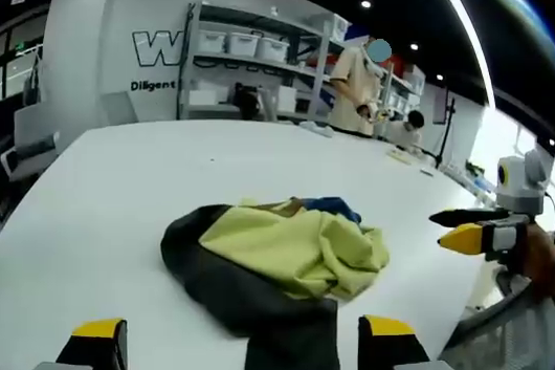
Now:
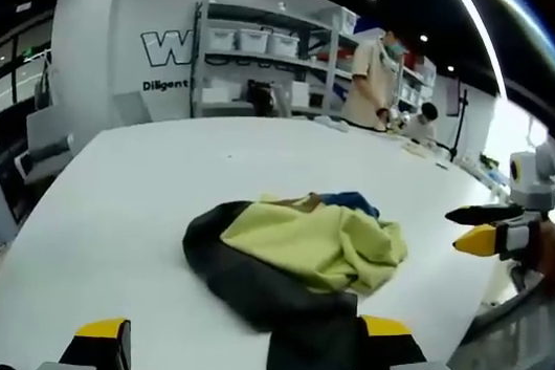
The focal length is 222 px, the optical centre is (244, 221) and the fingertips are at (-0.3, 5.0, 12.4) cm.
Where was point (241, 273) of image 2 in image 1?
[219, 277]
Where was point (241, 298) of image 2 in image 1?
[219, 302]
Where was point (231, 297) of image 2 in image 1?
[209, 301]
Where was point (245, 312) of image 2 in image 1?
[223, 317]
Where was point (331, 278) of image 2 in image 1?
[310, 283]
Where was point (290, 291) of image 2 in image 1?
[268, 297]
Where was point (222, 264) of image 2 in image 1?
[199, 268]
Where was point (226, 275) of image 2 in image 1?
[204, 279]
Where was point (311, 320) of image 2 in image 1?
[289, 325]
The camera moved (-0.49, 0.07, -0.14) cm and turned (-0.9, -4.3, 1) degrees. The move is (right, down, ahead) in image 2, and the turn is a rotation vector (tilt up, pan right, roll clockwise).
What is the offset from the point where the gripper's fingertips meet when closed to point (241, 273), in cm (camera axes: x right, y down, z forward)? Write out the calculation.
In image 1: (219, 277)
Lens distortion: small
Corrected for the turn = (219, 277) rotated by (0.9, 4.3, -1) degrees = (237, 273)
Disparity in x = 237 − 241 = -4 px, too small to triangulate
Depth ≈ 21.7 cm
Right of the camera = (x − centre x) × depth ÷ focal length = (241 − 244) × 21.7 ÷ 222 = -0.3 cm
Down from the camera = (y − centre y) × depth ÷ focal length = (273 − 221) × 21.7 ÷ 222 = 5.1 cm
Offset = (right, down, depth) − fingertips = (-0.3, 5.1, 21.7) − (-0.3, 5.0, 12.4) = (0.0, 0.1, 9.3) cm
Between the fingers? no
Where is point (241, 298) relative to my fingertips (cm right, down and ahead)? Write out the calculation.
In image 1: (219, 302)
Lens distortion: small
Corrected for the turn = (219, 302) rotated by (0.9, 4.3, -1) degrees = (237, 298)
Disparity in x = 237 − 241 = -4 px, too small to triangulate
Depth ≈ 20.2 cm
Right of the camera ≈ -0.3 cm
Down from the camera ≈ 7.2 cm
Offset = (right, down, depth) − fingertips = (-0.3, 7.2, 20.2) − (-0.3, 5.0, 12.4) = (0.0, 2.2, 7.8) cm
Between the fingers? no
